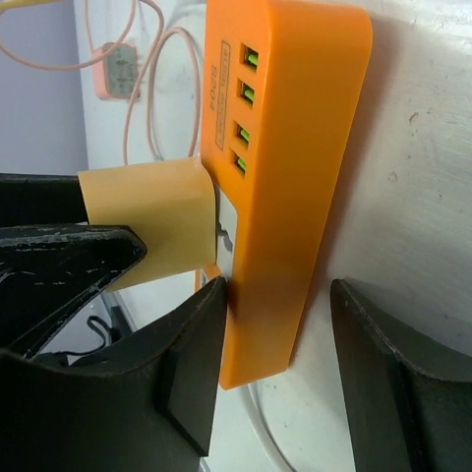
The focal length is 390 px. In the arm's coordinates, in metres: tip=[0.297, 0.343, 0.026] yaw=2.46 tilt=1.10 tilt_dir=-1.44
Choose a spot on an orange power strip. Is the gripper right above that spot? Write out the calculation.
Orange power strip: pixel (286, 63)
Spot straight below the gripper: (280, 288)
Offset right in the picture ≈ 0.034 m
Offset up in the picture ≈ 0.073 m
Picture right, in the arm's axes = (cos(yaw), sin(yaw)) = (cos(2.46), sin(2.46)) = (-0.777, 0.630)
Picture up, in the arm's axes = (-sin(yaw), cos(yaw)) = (-0.630, -0.777)
Move = offset right * picture right + offset up * picture up = 0.034 * (-0.777, 0.630) + 0.073 * (-0.630, -0.777) = (-0.072, -0.035) m
Target = tip + move = (0.297, 0.343) + (-0.072, -0.035) = (0.225, 0.308) m
Distance to move = sqrt((-0.072)^2 + (-0.035)^2) = 0.080 m
Lined up (within 0.02 m)? 0.080 >= 0.02, so no
